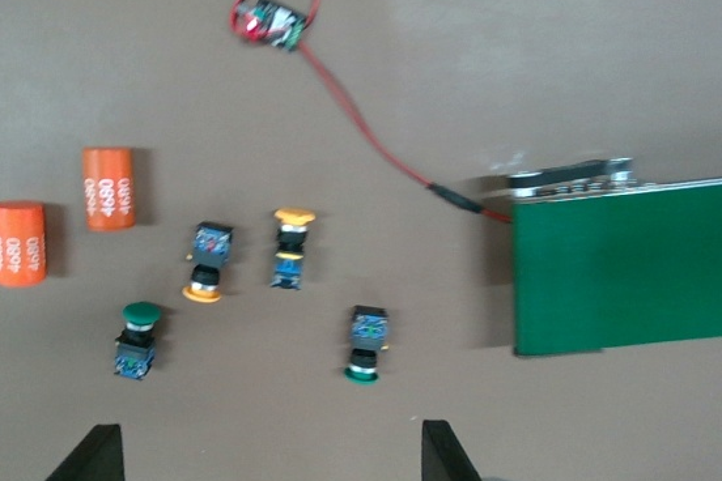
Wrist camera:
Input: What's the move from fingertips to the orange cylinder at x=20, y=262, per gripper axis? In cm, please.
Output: 27.8 centimeters to the left; 1.2 centimeters up; 34.2 centimeters forward
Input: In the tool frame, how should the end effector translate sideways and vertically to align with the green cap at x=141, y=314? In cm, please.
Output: 16.4 centimeters to the left; 4.6 centimeters down
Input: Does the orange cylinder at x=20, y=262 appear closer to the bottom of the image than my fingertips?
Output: no
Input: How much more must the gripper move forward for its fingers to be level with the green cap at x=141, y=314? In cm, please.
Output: 36.4 centimeters
